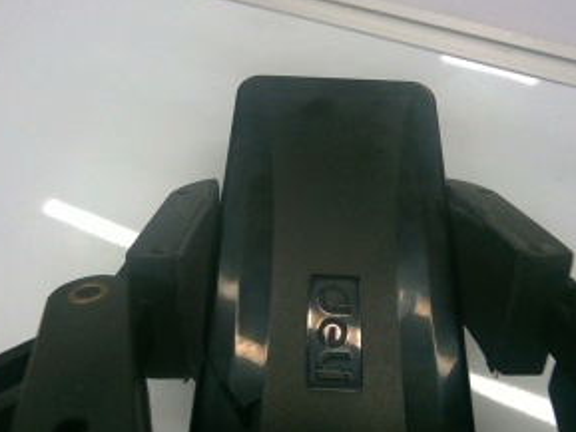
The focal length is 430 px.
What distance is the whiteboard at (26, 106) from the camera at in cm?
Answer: around 14.5 centimeters
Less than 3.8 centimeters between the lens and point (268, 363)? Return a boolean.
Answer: false
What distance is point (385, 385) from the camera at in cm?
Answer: around 7.1 centimeters
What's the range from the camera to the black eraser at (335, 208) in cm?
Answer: around 8.8 centimeters
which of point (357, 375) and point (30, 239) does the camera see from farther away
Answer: point (30, 239)
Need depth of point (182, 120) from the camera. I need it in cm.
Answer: around 14.1 centimeters
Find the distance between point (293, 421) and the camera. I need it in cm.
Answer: around 6.9 centimeters
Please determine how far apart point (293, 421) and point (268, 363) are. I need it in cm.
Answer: around 1.0 centimeters
